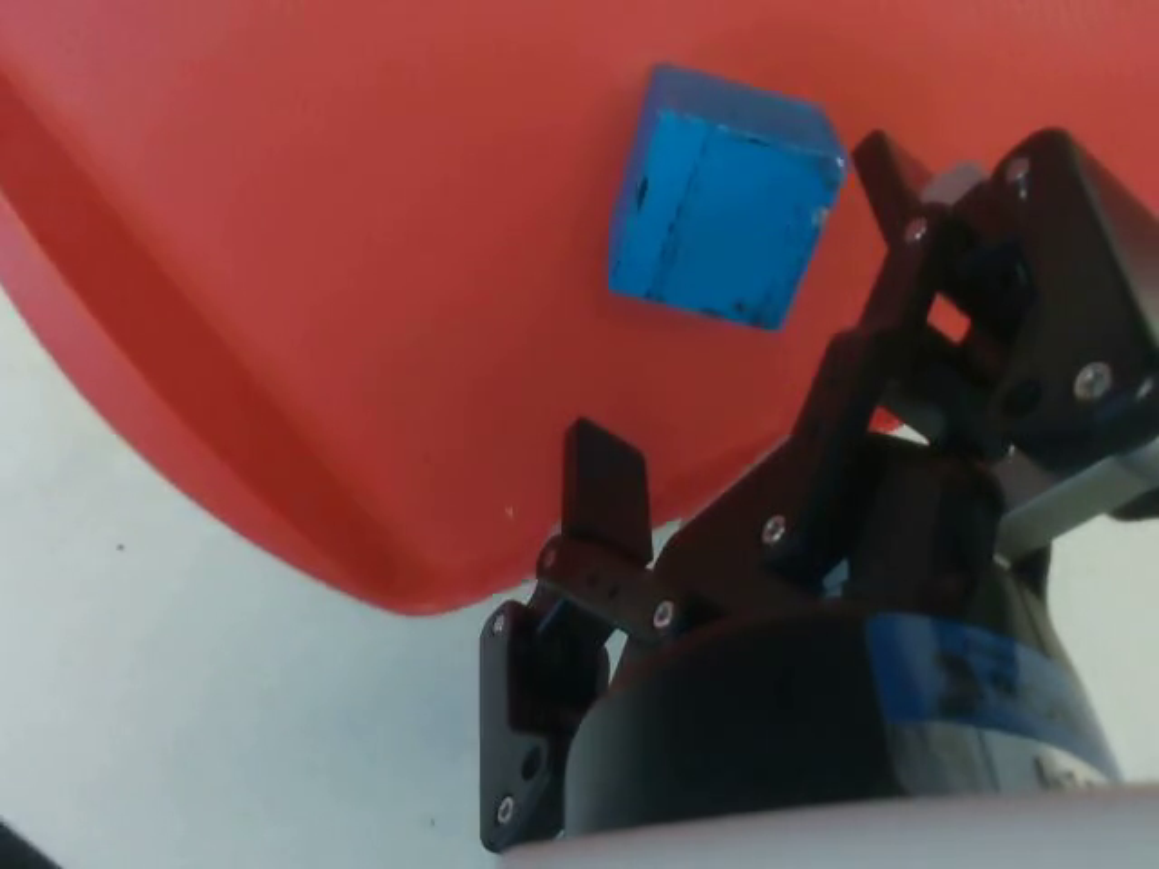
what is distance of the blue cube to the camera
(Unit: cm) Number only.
27.5

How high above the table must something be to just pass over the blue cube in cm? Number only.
5.4

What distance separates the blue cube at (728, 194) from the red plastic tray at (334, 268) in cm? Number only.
13.4

